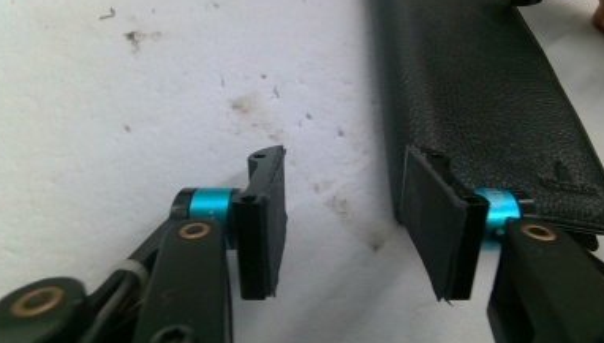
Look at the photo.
From this vantage point, how far off is the spot at [187, 231] (inches)?
2.8 inches
Depth to the spot at [350, 73], please. Use inches.
6.0 inches
Is the spot at [309, 323] nearer to the camera than the spot at [405, 101], or the other way round?
The spot at [309, 323]
How do the spot at [519, 124] and the spot at [207, 223] compare, which is closer to the camera?
The spot at [207, 223]
Is the camera more than 4 inches away from the spot at [533, 250]?
No
Kindly provide the distance between the spot at [207, 223] and the spot at [405, 101]. Use inches.
3.6 inches
